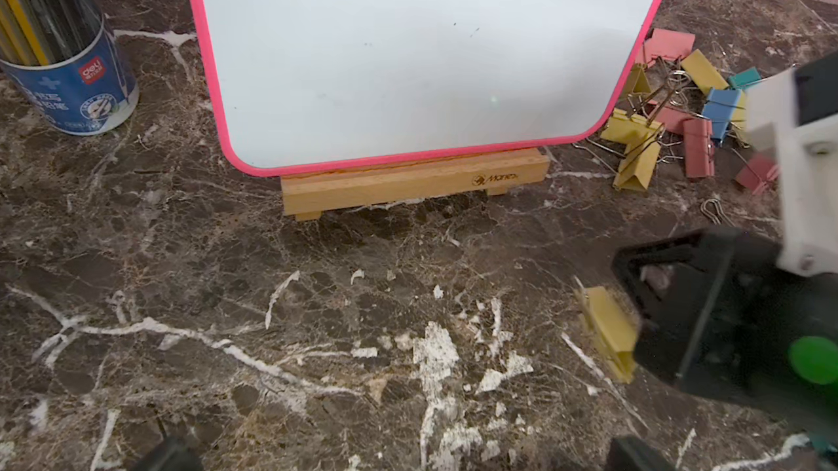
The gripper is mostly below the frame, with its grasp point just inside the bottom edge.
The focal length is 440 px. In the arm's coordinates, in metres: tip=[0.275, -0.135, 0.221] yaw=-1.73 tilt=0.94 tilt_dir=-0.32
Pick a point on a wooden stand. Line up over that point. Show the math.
Wooden stand: pixel (318, 192)
Where the gripper would land: (332, 444)
Offset right in the image ≈ -0.022 m
Offset up in the image ≈ 0.133 m
Image right, in the arm's axes = (cos(yaw), sin(yaw)) = (cos(-1.73), sin(-1.73)) = (-0.159, -0.987)
Image up, in the arm's axes = (-sin(yaw), cos(yaw)) = (0.987, -0.159)
Move = offset right × image right + offset up × image up = -0.022 × (-0.159, -0.987) + 0.133 × (0.987, -0.159) = (0.135, 0.001) m
New position = tip + move = (0.275, -0.135) + (0.135, 0.001) = (0.410, -0.134) m
Distance to move = √(0.135² + 0.001²) = 0.135 m
Already lined up (within 0.02 m)? 0.135 ≥ 0.02, so no
